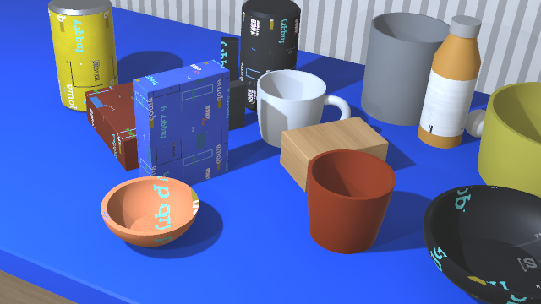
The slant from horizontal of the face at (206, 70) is 0°.
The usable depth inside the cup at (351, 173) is 5.6 centimeters.
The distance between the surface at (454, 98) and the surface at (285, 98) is 18.4 centimeters.
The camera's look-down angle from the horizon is 33°.
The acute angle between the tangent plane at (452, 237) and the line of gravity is 58°.
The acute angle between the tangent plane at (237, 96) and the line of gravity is 0°.
